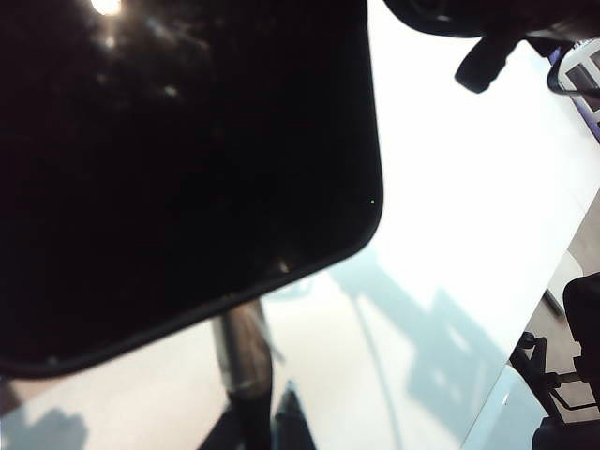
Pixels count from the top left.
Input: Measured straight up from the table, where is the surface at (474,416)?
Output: 0.0 centimeters
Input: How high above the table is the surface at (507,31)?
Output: 18.8 centimeters
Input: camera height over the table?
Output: 21.9 centimeters
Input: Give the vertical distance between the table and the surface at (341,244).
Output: 15.8 centimeters
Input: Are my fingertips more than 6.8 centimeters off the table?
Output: yes
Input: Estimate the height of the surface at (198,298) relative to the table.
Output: 15.4 centimeters
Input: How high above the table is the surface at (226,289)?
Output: 15.4 centimeters
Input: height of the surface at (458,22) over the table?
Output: 18.2 centimeters
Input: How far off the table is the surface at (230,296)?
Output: 15.4 centimeters
